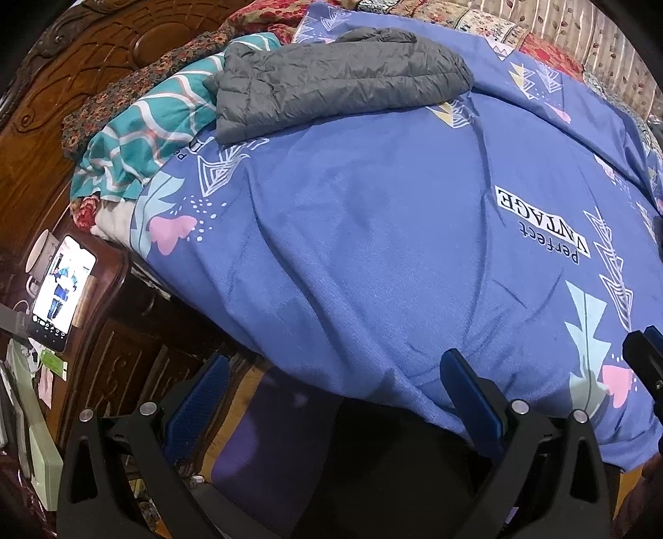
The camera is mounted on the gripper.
> the depth at the spot at column 380, row 290?
A. 17in
B. 8in
B.
> How far is the spot at column 262, row 305 to the spot at column 468, row 136?
A. 30in
B. 7in
C. 62in
D. 15in
D.
> Which one is farther, camera-wise: the spot at column 427, row 393 or the spot at column 262, row 305?
A. the spot at column 427, row 393
B. the spot at column 262, row 305
B.
> Of the spot at column 468, row 136 and the spot at column 535, row 324, which lies nearer to the camera?
A. the spot at column 535, row 324
B. the spot at column 468, row 136
A.
